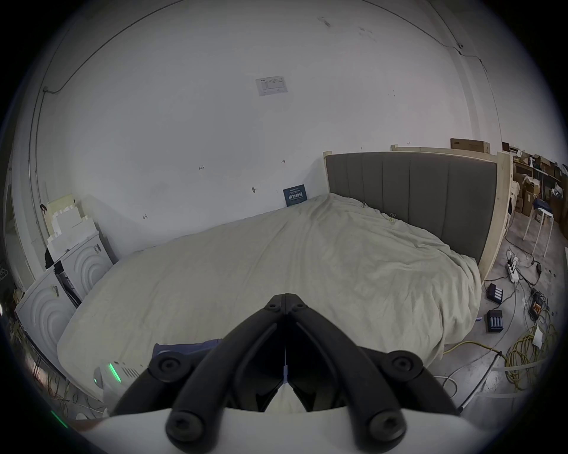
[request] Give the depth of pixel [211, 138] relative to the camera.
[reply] The depth of pixel [211, 138] is 41.6 inches.
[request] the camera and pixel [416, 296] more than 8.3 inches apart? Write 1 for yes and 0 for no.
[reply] 1
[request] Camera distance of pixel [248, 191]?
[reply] Pixel [248, 191] has a depth from the camera of 49.4 inches.
